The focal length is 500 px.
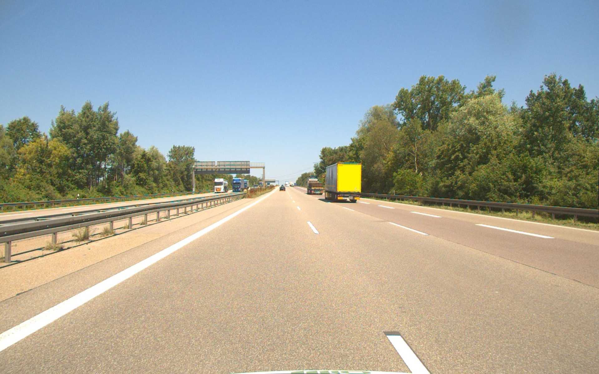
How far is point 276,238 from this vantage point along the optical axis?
1512 centimetres

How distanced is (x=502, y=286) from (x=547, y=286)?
0.73 meters

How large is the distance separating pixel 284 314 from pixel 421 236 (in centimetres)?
1095

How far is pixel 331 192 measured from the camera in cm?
6328

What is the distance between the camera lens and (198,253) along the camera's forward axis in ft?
37.7

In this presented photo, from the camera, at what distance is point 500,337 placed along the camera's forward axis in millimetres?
5265

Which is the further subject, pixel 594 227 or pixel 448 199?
pixel 448 199

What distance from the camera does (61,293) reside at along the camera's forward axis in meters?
7.22

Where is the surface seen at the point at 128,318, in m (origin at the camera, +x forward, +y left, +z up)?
(5.85, 2.04, -1.48)

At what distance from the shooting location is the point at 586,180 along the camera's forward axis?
84.1 ft

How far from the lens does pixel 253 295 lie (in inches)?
279

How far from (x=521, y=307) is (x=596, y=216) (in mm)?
20631

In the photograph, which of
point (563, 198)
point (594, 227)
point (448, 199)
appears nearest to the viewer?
point (594, 227)

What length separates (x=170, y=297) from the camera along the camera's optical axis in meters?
6.99

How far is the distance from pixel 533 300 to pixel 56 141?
68.7m

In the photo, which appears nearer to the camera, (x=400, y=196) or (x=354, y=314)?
(x=354, y=314)

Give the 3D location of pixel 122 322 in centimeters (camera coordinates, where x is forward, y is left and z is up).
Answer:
(566, 204, -148)

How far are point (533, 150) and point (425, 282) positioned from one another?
117ft

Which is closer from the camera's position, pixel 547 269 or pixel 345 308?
pixel 345 308

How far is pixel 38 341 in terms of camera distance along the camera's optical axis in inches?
197

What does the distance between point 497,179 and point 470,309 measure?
30763 mm

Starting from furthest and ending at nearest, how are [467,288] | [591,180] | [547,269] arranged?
[591,180] > [547,269] > [467,288]

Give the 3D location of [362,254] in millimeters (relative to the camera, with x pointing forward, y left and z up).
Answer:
(11769, -1345, -1567)
